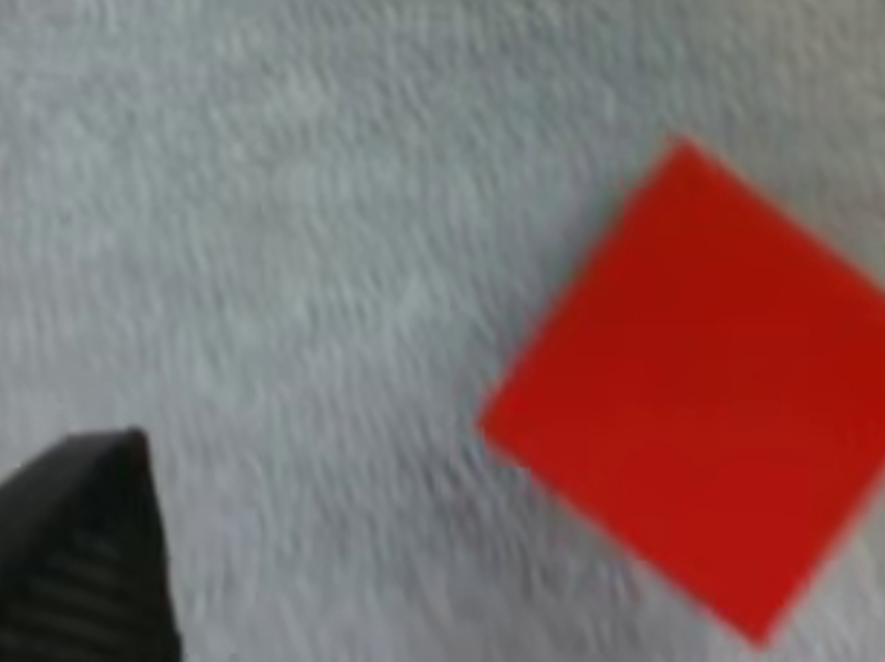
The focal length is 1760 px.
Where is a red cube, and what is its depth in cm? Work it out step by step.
Pixel: (718, 387)
Edges: (575, 283), (865, 501)
Size in the image = √((865 − 575)² + (501 − 283)²) = 363 px
Real size ≈ 4.0 cm
Depth = focal length × real size / size in the image = 1760 × 4.0 / 363 = 19.4 cm
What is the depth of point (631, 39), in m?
0.23
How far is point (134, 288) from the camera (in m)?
0.23
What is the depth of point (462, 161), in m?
0.23
